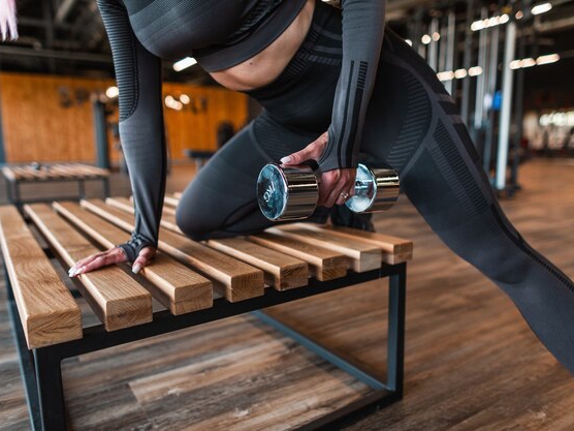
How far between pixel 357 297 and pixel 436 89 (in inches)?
44.6

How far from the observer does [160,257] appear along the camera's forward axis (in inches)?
40.1

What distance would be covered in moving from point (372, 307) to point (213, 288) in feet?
3.58

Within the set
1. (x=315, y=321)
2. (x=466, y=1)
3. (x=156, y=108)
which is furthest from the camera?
(x=466, y=1)

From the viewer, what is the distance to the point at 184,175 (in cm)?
808

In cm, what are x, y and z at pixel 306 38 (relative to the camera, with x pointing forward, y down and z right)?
(92, -37, 4)

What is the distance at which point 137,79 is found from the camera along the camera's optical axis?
104 centimetres

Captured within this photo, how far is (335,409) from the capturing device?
3.66ft

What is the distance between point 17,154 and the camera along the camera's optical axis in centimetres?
1288

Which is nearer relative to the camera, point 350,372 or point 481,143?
point 350,372

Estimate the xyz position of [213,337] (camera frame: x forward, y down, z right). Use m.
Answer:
(1.54, 0.42, -0.25)

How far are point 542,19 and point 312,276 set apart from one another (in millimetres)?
11014

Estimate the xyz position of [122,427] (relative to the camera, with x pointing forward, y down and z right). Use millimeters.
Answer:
(1059, 500, -389)

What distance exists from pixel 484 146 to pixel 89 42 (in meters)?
10.6

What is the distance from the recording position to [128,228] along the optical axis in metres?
1.36

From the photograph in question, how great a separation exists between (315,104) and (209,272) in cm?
44

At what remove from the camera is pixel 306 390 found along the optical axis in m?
1.21

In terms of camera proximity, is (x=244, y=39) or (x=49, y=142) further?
(x=49, y=142)

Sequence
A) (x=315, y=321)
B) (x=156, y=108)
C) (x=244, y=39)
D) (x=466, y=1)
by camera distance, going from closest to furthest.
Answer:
(x=244, y=39) < (x=156, y=108) < (x=315, y=321) < (x=466, y=1)

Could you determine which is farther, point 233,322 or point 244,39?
point 233,322

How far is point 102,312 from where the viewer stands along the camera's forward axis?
2.42 ft

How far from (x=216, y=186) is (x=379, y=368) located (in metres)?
0.72

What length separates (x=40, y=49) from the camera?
12.2 metres
